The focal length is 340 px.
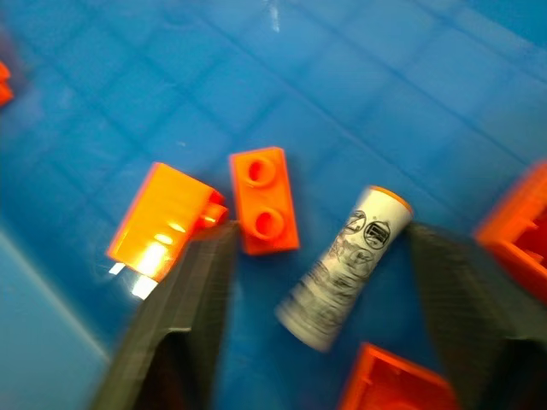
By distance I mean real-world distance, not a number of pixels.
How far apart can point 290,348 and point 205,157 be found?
7.3 centimetres

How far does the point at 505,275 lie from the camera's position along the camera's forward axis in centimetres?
6.9

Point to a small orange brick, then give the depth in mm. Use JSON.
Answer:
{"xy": [266, 201], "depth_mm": 108}

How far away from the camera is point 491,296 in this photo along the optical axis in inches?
2.56

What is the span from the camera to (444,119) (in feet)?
0.391

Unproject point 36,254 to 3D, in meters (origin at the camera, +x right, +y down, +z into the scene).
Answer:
(-0.084, 0.018, 0.120)

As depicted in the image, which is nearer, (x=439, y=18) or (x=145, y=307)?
(x=145, y=307)

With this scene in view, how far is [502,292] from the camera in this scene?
65mm

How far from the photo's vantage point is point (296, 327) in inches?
3.86

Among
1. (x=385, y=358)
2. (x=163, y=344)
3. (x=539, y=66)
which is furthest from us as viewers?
(x=539, y=66)

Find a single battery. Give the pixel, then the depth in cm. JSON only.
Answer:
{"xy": [343, 266], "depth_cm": 9.8}

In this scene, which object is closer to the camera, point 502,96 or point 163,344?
point 163,344

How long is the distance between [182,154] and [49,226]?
56mm

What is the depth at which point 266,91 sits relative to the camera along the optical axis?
5.13 inches

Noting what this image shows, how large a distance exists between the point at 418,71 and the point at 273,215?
0.256 ft

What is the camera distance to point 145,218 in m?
0.102

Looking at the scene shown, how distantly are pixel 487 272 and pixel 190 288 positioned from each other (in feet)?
0.203

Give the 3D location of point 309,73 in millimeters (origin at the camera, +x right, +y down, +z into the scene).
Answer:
(16, -51, 130)

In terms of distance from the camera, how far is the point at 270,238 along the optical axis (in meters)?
0.105
